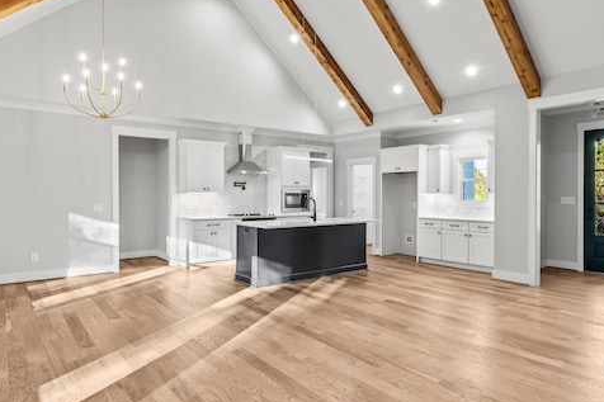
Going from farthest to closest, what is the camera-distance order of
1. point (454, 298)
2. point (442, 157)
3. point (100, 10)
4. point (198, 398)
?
point (442, 157) → point (100, 10) → point (454, 298) → point (198, 398)

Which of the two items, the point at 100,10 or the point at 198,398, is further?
the point at 100,10

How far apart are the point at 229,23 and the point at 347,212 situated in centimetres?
460

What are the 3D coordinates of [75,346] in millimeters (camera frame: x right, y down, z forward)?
(-1915, 1234, 3614)

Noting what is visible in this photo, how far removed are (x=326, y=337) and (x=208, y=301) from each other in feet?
6.03

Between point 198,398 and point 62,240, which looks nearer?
point 198,398

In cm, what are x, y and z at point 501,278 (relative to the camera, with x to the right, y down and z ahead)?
(298, 116, 646)

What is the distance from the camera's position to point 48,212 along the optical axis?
6311mm

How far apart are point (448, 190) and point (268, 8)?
4708mm

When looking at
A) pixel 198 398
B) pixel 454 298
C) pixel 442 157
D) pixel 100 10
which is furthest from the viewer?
pixel 442 157

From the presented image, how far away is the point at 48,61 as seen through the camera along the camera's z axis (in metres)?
6.01

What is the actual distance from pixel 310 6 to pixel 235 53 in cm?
165

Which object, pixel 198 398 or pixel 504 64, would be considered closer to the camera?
pixel 198 398

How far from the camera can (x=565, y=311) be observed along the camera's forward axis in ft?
15.7

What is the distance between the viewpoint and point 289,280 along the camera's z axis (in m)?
6.15

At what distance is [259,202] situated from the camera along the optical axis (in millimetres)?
8928

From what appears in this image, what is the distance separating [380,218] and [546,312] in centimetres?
432

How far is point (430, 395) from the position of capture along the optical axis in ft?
9.11

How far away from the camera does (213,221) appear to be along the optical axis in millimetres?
7621

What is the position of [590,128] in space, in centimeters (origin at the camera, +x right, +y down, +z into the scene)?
(467, -117, 703)

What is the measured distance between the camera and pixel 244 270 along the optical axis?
20.2ft

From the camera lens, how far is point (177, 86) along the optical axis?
7111 mm

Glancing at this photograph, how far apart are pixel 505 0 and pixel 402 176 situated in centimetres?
436
